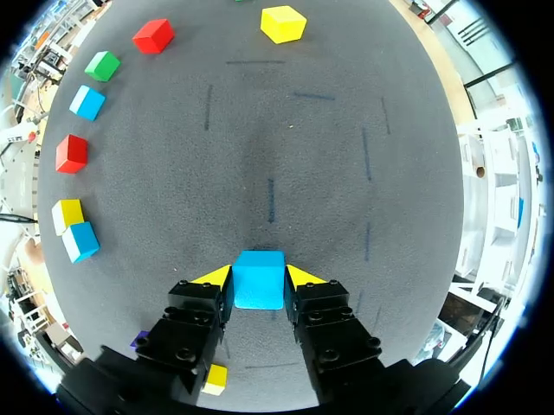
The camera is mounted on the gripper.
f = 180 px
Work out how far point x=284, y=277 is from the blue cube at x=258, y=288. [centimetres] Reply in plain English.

Approximately 1.6 centimetres.

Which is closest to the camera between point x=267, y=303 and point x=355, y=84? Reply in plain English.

Looks like point x=267, y=303.

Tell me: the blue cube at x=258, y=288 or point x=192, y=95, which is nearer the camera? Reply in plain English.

The blue cube at x=258, y=288 is nearer.

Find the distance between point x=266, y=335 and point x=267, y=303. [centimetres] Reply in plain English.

Around 7.5 centimetres.

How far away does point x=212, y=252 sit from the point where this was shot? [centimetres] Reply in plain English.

Roughly 13.0 centimetres from the viewpoint.

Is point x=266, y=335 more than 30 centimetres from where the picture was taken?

No.

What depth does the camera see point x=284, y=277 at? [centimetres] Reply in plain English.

Maybe 9.8 centimetres.

